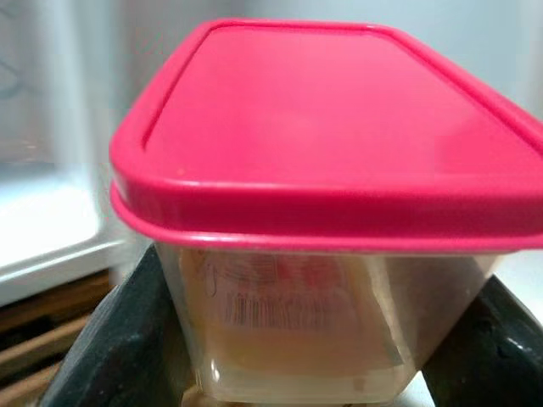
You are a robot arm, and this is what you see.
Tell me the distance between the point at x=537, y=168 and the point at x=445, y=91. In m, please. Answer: 0.022 meters
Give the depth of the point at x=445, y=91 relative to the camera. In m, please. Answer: 0.066 meters
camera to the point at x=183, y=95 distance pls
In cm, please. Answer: 6.2 centimeters
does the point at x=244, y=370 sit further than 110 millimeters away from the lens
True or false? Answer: false
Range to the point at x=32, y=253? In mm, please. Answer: 248 millimeters
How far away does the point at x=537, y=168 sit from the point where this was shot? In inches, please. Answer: 2.1 inches
